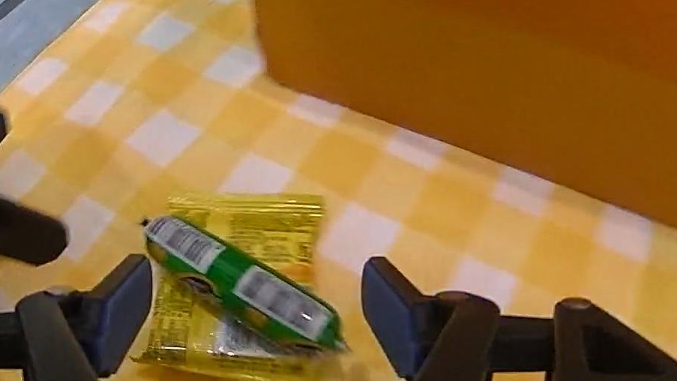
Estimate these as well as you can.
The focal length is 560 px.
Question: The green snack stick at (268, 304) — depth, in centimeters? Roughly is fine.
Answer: 18

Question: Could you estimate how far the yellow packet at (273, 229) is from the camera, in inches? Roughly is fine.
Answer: 9

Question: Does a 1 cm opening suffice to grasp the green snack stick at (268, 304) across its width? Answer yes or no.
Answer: no

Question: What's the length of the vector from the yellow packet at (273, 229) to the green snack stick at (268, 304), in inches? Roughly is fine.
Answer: 2

